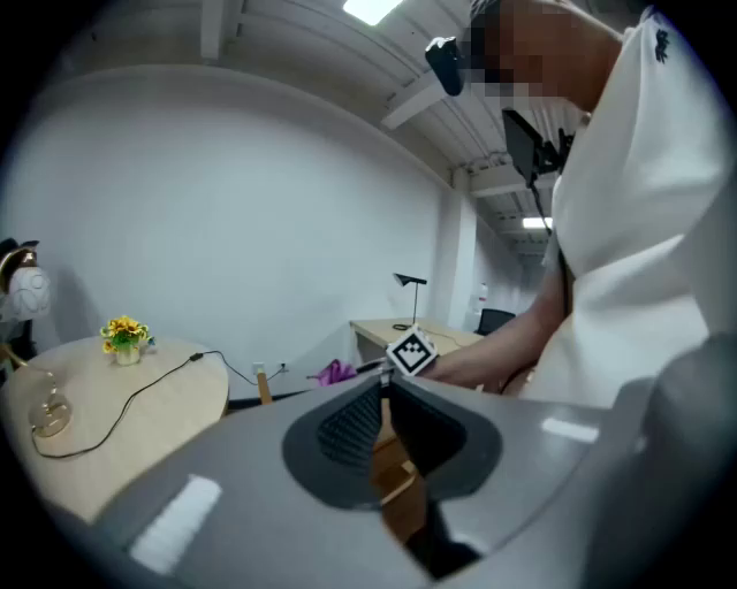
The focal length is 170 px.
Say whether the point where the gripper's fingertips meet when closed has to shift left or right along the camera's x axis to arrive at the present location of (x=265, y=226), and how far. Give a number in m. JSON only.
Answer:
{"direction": "left", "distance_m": 0.724}

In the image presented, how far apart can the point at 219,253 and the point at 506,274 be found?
5.725 meters

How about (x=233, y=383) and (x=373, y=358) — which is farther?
(x=373, y=358)

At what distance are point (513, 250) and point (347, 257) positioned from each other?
17.941ft

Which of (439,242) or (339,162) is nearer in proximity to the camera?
(339,162)

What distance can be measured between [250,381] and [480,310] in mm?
2930

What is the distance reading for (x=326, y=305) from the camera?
53.45 inches

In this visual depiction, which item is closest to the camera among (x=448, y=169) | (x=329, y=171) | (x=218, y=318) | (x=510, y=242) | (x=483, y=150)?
(x=218, y=318)

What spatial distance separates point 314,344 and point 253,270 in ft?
2.380

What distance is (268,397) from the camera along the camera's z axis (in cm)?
39.7

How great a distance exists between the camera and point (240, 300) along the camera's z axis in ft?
3.243

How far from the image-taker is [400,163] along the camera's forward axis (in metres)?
1.588

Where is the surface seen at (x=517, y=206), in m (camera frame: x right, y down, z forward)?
(2.695, -1.583, 2.453)

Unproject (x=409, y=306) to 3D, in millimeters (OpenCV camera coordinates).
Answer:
(422, 167, 1918)

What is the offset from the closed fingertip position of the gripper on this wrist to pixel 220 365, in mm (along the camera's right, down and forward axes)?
(-578, 225, 392)

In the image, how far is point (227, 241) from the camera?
2.929 feet

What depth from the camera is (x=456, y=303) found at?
6.966 feet

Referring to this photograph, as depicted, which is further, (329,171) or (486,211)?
(486,211)

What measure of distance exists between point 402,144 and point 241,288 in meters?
1.914

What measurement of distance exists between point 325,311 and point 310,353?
14.71 inches

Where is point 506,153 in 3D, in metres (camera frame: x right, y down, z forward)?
(1.573, -1.626, 1.393)

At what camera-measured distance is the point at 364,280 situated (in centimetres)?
153.0

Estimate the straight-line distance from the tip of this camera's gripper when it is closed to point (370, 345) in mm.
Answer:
1622

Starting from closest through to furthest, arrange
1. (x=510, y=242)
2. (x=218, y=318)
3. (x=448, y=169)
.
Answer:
(x=218, y=318)
(x=448, y=169)
(x=510, y=242)

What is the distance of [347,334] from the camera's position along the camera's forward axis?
4.914 ft

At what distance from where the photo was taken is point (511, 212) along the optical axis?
2737 mm

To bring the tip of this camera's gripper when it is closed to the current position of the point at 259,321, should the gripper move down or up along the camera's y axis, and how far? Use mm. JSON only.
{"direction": "down", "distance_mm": 155}
